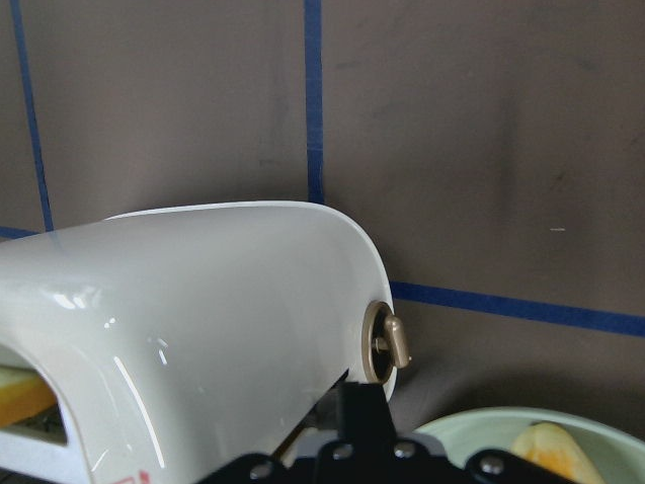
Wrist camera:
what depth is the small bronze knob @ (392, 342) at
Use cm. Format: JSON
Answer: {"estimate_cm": 21.7}
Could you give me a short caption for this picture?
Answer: A glossy white container with a metal knob sits on a brown surface marked with blue lines.
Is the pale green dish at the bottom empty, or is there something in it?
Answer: It isn't empty; there is a pale yellow item in it.
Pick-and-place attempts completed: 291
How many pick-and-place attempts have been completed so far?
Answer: So far, 291 attempts have been completed.
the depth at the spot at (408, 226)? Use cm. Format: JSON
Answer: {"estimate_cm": 24.9}
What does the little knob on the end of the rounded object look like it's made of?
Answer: It looks like it's made of metal with a brassy or bronze finish.
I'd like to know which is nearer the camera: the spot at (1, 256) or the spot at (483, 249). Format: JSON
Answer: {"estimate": "spot at (1, 256)"}
